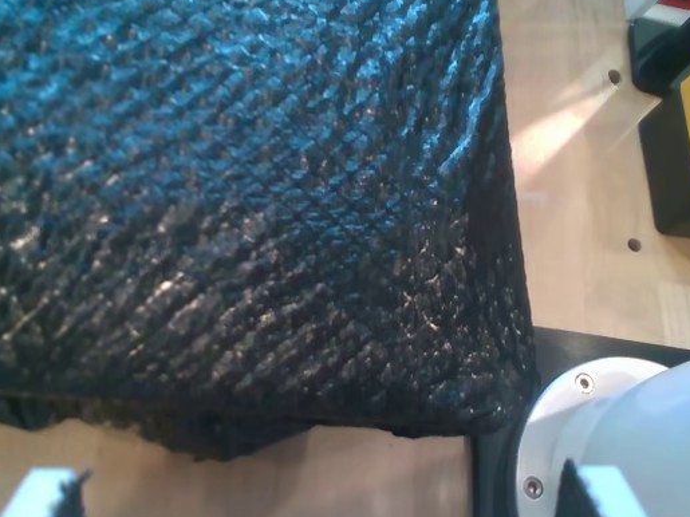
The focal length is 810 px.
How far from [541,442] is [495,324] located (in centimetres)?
9.8

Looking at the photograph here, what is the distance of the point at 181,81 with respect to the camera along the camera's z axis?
267 mm

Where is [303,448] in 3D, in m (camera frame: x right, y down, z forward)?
(-0.017, 0.077, 0.329)

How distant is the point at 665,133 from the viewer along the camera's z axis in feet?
1.357

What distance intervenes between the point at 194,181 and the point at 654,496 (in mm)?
184

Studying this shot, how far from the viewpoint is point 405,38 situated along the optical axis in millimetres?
302

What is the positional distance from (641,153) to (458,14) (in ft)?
0.538

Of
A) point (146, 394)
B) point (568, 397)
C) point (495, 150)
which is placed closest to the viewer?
point (146, 394)

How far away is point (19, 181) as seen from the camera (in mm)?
238

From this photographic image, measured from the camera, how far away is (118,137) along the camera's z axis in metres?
0.252

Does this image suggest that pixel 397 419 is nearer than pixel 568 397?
Yes

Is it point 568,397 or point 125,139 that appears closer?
point 125,139

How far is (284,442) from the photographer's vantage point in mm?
328

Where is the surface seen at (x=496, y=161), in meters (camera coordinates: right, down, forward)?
(0.055, -0.035, 0.296)

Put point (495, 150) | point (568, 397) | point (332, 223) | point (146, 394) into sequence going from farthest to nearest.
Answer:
point (568, 397) > point (495, 150) > point (332, 223) > point (146, 394)

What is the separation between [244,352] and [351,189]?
0.065 metres

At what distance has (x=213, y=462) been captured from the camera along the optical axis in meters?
0.318

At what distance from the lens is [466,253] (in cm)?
27.2

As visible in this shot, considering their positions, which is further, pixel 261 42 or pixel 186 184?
pixel 261 42

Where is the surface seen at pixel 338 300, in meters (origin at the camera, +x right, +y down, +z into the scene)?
(-0.002, 0.013, 0.249)

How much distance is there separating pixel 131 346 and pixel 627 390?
0.679 feet

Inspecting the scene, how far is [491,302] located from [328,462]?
10.6 cm

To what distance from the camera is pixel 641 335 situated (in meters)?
0.394
